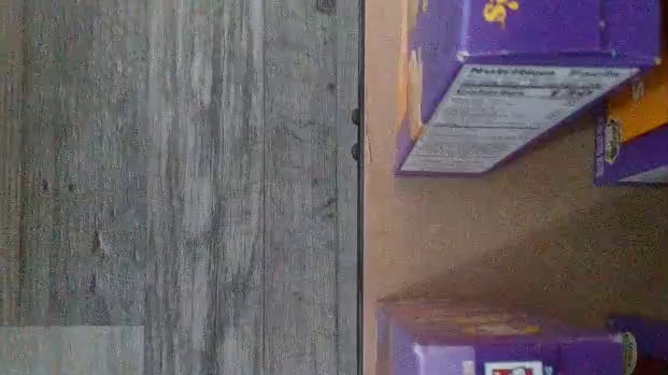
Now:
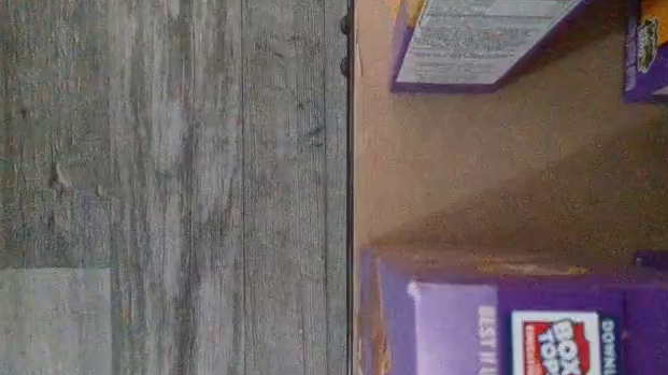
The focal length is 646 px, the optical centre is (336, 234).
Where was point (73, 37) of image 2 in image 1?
[116, 122]
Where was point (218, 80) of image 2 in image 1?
[243, 158]
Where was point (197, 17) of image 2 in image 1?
[225, 105]
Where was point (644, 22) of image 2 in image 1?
[610, 121]
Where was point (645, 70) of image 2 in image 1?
[611, 161]
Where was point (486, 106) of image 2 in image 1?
[477, 189]
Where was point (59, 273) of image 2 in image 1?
[98, 330]
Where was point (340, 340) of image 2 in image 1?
out of view
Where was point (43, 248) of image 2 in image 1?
[85, 308]
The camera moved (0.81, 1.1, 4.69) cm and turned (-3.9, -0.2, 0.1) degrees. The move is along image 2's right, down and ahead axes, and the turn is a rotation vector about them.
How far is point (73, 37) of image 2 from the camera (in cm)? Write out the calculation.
Match in image 1: (116, 122)
Lens distortion: small
Without the rotation = (116, 122) rotated by (3.9, 0.2, -0.1) degrees = (115, 77)
Shift in x = 115 - 73 = 42 px
Pixels from centre = 115 - 336 = -221 px
Depth = (focal length · move right - pixels from centre · move ahead) / shift = (646 · 0.81 - (-221) · 4.69) / 42 = (523.26 - (-1036.49)) / 42 = 1559.75 / 42 = 37.1 cm
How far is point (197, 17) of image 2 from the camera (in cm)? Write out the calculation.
Match in image 1: (225, 105)
Lens distortion: small
Without the rotation = (225, 105) rotated by (3.9, 0.2, -0.1) degrees = (225, 59)
Shift in y = 59 - 17 = 42 px
Pixels from centre = 59 - 234 = -175 px
Depth = (focal length · move down - pixels from centre · move ahead) / shift = (646 · 1.1 - (-175) · 4.69) / 42 = (710.6 - (-820.75)) / 42 = 1531.35 / 42 = 36.5 cm
